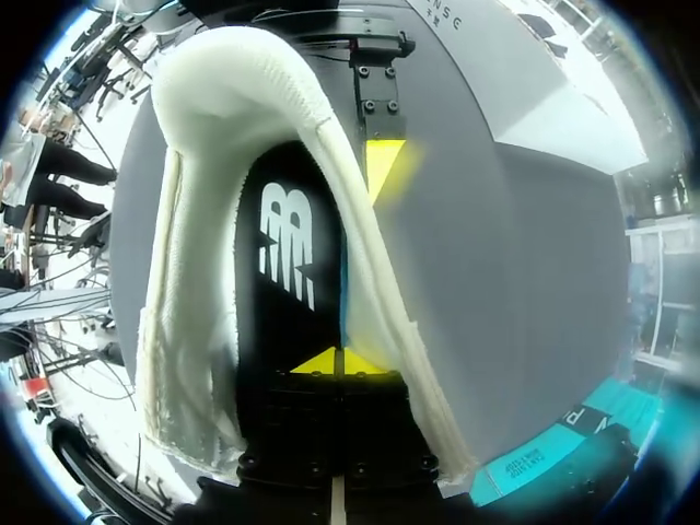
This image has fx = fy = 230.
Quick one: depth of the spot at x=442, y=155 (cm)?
14.5 cm from the camera.
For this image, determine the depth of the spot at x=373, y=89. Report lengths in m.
I'd say 0.090 m.
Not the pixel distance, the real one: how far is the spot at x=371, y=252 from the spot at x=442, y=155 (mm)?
Around 121 mm, point to point.
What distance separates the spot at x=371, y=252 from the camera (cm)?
Maybe 7.5 cm.
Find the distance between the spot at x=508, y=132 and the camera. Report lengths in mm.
About 128 mm from the camera.
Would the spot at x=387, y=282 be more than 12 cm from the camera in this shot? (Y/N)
N
